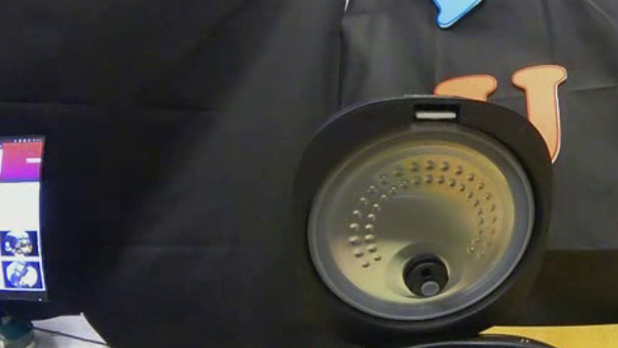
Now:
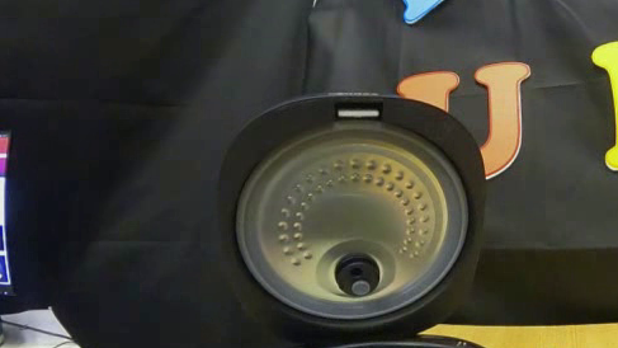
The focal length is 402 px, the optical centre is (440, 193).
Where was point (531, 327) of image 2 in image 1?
[572, 326]
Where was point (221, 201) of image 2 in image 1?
[294, 203]
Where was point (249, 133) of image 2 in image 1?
[327, 135]
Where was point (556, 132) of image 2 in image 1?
[594, 134]
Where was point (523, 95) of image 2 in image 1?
[560, 98]
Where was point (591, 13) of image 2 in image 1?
out of view
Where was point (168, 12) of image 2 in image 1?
[200, 16]
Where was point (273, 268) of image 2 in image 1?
[342, 270]
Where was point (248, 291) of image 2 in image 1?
[315, 294]
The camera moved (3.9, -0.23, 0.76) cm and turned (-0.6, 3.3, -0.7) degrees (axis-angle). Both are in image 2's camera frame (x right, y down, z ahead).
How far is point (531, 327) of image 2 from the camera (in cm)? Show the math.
Match in image 1: (572, 326)
Lens distortion: too large to triangulate
Estimated depth: about 76.4 cm
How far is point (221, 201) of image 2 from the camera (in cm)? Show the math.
Match in image 1: (294, 203)
Lens distortion: too large to triangulate
Estimated depth: about 26.6 cm
